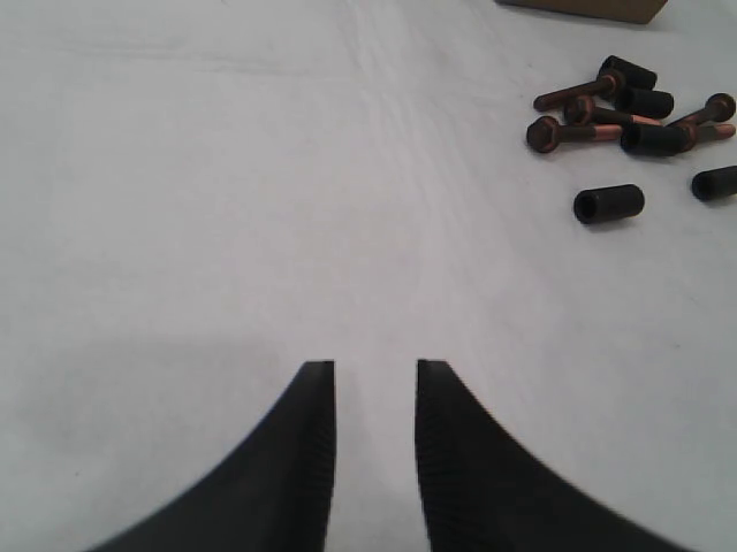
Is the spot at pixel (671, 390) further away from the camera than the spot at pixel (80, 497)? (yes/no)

Yes

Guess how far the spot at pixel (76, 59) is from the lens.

9.6 inches

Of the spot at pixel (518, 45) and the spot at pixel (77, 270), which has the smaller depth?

The spot at pixel (77, 270)

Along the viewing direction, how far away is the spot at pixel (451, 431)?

3.4 inches

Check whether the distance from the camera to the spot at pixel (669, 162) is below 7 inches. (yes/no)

No

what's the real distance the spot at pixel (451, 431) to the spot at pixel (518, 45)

13.0 inches

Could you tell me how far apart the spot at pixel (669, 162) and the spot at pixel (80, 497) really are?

13.3 inches

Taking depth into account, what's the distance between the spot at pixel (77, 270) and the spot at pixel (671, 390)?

9.3 inches

